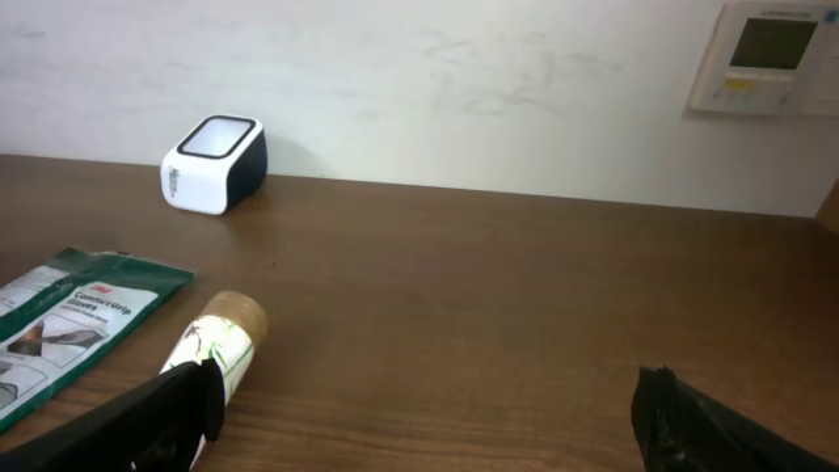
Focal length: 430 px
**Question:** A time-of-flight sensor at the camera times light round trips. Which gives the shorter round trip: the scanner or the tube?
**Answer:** The tube

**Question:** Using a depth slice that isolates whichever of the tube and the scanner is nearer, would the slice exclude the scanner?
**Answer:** Yes

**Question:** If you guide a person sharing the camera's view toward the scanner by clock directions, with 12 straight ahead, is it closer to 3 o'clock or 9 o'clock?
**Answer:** 9 o'clock

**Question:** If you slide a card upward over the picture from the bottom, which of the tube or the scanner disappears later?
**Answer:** The scanner

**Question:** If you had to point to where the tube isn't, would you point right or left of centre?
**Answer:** Right

